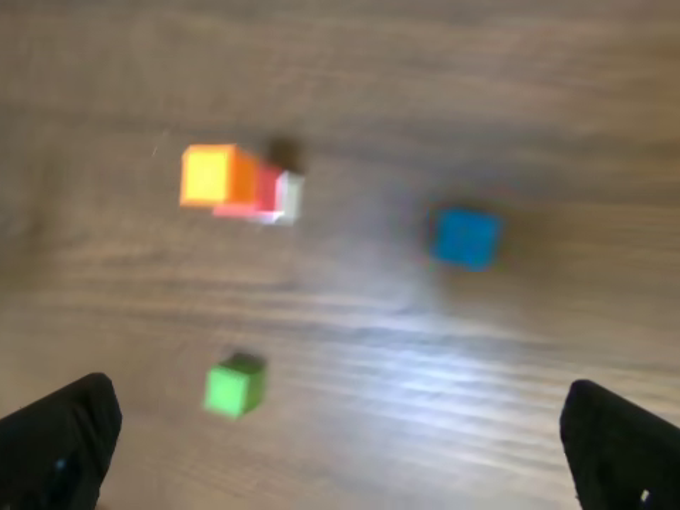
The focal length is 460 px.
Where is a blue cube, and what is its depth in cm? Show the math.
Pixel: (466, 237)
Edge pixels: (460, 265), (469, 209)
Apparent span = sqrt((469 - 460)^2 + (265 - 209)^2) = 57 px
Actual span: about 3.2 cm
Distance from the camera = focal length * actual span / apparent span = 460 * 3.2 / 57 = 25.8 cm
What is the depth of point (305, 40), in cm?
30.0
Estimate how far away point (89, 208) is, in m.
0.356
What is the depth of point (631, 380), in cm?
23.4
